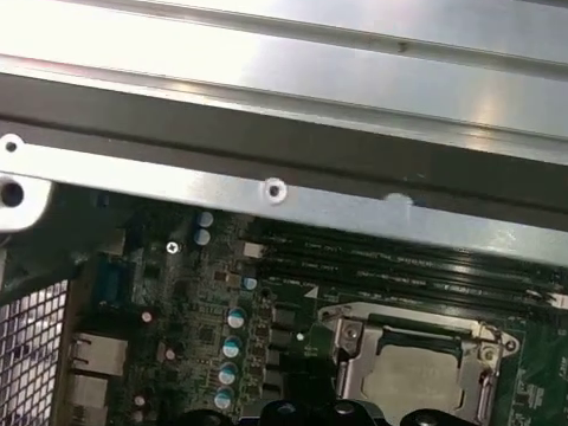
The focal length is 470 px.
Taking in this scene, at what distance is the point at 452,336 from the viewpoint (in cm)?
23.9

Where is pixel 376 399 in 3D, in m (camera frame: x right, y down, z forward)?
(0.047, 0.094, 0.240)

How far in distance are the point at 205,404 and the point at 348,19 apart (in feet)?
0.727

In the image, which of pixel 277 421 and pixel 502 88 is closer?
pixel 277 421

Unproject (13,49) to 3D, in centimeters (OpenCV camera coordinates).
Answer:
(-15.2, -9.2, 25.5)

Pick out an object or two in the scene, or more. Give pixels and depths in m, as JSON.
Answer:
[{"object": "cpu", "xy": [411, 376], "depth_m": 0.237}]

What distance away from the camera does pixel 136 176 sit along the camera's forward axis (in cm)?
8.9

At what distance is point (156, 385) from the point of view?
0.246 meters

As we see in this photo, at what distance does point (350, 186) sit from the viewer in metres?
0.088

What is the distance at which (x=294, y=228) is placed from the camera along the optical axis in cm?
23.9

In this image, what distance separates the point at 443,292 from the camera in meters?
0.241

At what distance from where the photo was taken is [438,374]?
0.237m

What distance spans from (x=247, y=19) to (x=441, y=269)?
0.562 feet

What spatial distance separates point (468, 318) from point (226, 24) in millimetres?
205

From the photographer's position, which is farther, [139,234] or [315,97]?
[315,97]

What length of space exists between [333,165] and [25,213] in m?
0.061

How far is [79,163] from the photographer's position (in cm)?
8.9
